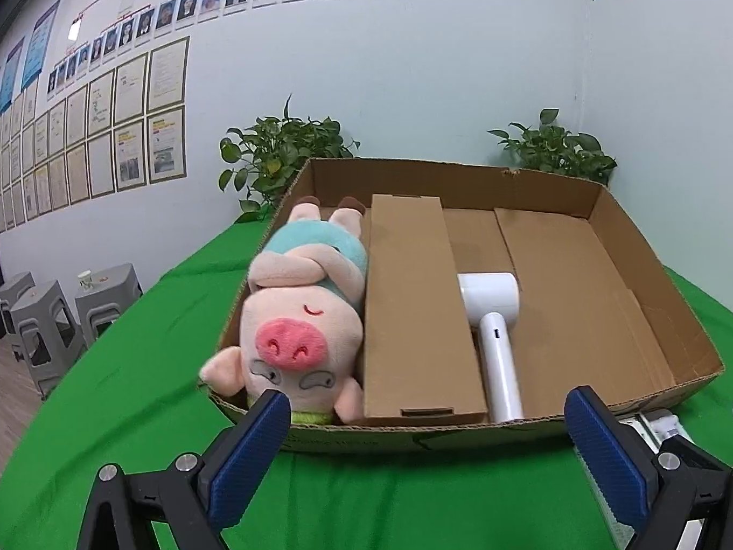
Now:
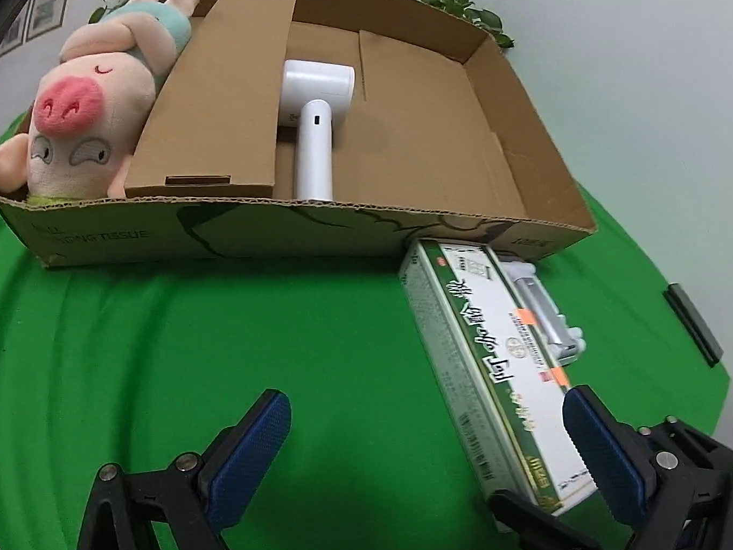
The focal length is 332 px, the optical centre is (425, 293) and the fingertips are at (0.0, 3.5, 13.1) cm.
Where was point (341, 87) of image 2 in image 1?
[508, 297]
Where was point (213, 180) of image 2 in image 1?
[440, 411]
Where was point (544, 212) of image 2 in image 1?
[682, 362]
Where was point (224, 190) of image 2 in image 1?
[451, 420]
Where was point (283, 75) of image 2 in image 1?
[461, 294]
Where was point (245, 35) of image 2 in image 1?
[416, 254]
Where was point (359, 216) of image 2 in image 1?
[549, 423]
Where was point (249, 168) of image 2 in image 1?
[464, 397]
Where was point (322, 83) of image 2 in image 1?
[492, 295]
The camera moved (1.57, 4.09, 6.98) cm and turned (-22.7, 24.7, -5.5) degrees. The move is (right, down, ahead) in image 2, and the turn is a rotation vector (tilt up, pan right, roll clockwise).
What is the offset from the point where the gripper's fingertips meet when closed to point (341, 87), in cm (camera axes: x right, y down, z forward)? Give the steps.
Match in image 1: (508, 297)
Lens distortion: too large to triangulate
Estimated depth ≈ 20.1 cm
Right of the camera ≈ -6.1 cm
Down from the camera ≈ -14.9 cm
From the fingertips = (right, down, depth) − fingertips = (-6.1, -14.9, 20.1) − (0.0, 3.5, 13.1) = (-6.1, -18.4, 7.0) cm
Between the fingers? no
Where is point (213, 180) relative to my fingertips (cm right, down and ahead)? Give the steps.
Match in image 1: (440, 411)
Lens distortion: too large to triangulate
Estimated depth ≈ 12.1 cm
Right of the camera ≈ -9.5 cm
Down from the camera ≈ -5.1 cm
From the fingertips = (right, down, depth) − fingertips = (-9.5, -5.1, 12.1) − (0.0, 3.5, 13.1) = (-9.5, -8.6, -1.0) cm
Between the fingers? no
